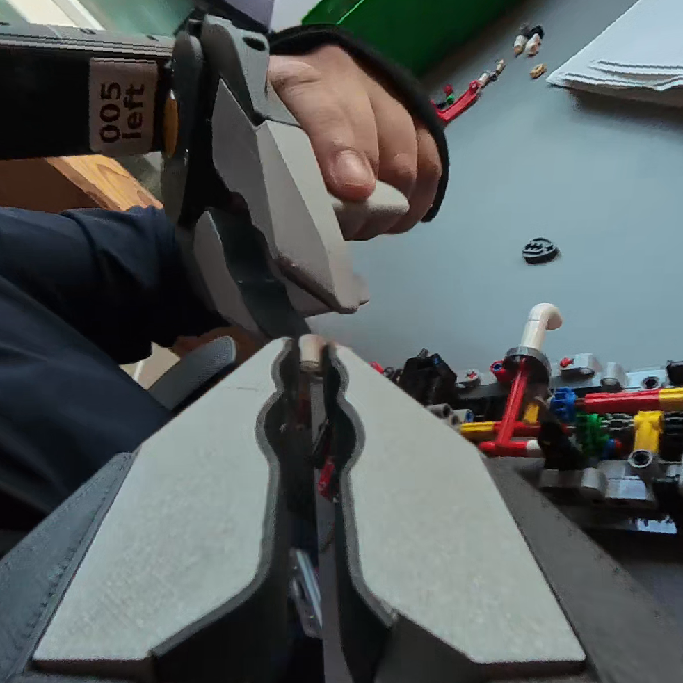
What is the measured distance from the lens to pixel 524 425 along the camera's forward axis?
21.1cm

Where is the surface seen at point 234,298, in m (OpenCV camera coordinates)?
(-0.038, -0.013, 0.192)

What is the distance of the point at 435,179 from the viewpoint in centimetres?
25.8

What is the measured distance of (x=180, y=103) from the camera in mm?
228

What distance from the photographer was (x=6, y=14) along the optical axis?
3974mm

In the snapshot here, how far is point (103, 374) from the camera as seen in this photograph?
37.8 cm

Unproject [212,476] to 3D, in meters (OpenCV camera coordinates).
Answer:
(-0.021, 0.022, 0.088)

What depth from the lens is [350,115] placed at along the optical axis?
217mm

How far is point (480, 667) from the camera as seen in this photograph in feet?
0.200

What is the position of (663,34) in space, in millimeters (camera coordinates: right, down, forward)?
(198, -187, 388)

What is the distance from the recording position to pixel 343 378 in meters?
0.118

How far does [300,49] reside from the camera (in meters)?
0.254
